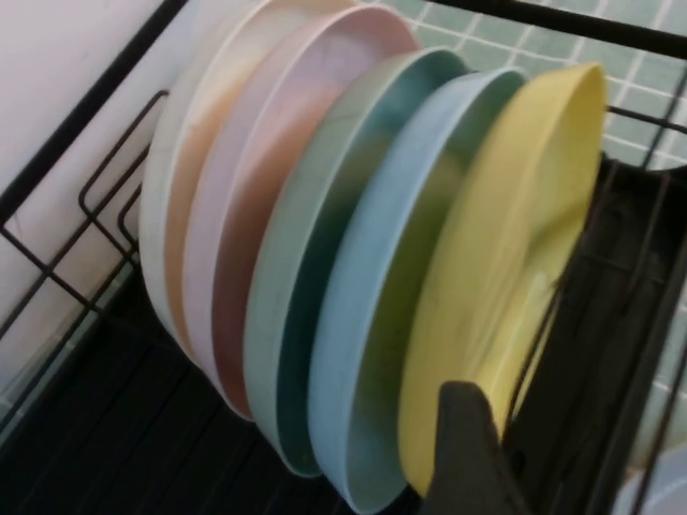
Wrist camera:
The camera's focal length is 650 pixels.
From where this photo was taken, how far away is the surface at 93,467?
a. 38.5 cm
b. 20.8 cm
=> a.
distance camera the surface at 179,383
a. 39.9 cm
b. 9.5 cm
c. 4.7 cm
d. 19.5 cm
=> a.
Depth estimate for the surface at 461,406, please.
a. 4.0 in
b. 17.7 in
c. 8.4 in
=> a.
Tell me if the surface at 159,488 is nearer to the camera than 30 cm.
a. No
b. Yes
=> a.
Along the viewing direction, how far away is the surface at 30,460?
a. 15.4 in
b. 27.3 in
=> a.
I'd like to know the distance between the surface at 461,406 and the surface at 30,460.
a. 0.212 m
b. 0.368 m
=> b.
